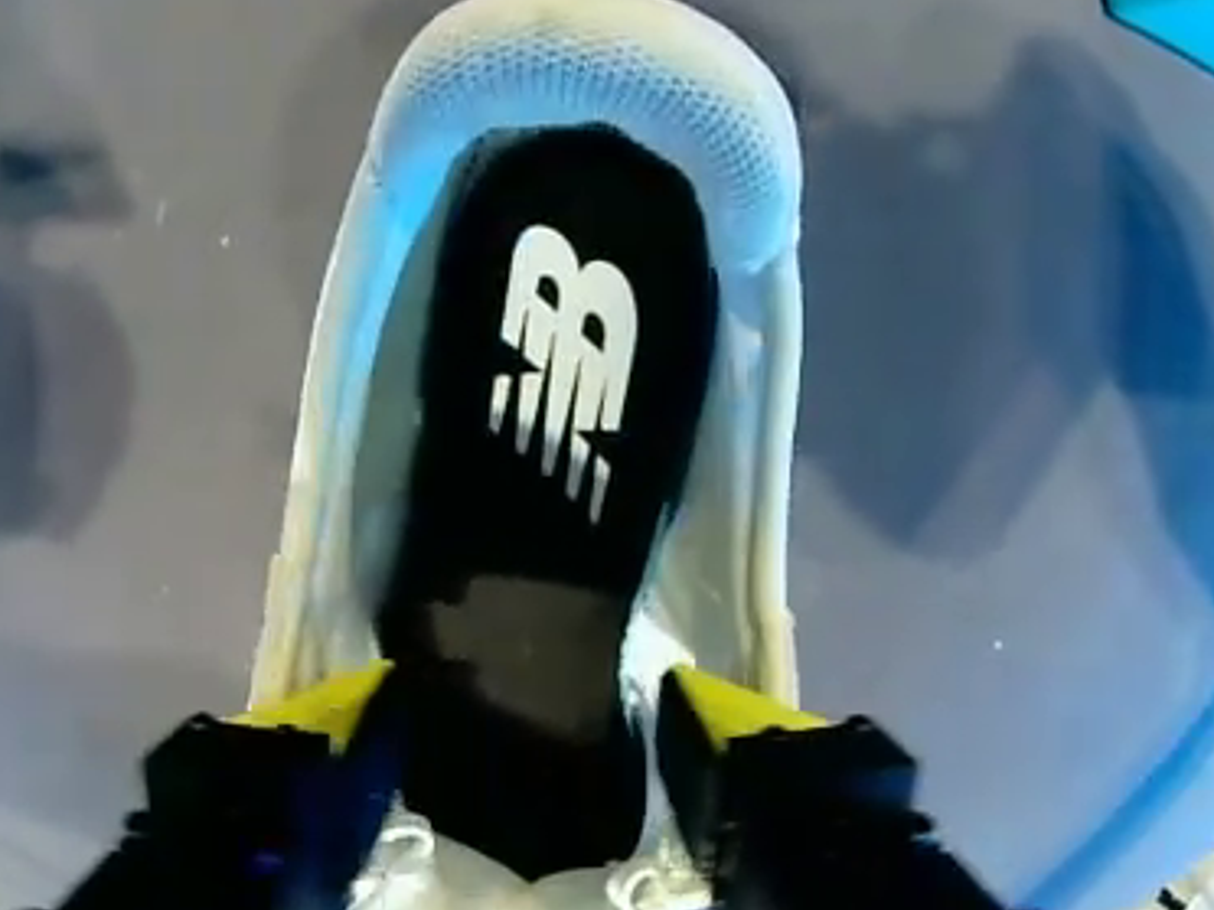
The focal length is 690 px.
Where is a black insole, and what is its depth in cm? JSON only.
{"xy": [575, 291], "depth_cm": 13.6}
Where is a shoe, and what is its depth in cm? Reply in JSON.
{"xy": [540, 461], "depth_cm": 14.6}
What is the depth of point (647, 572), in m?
0.15
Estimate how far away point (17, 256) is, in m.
0.17
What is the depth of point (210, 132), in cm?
16.0
